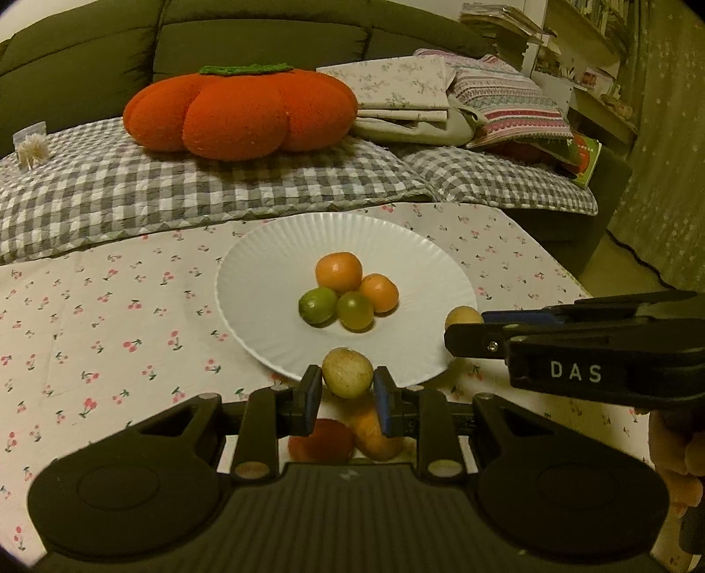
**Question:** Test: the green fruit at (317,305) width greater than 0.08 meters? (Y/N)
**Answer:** N.

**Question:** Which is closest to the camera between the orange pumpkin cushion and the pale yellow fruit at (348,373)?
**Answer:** The pale yellow fruit.

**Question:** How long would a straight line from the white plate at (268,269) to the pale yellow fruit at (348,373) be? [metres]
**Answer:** 0.161 meters.

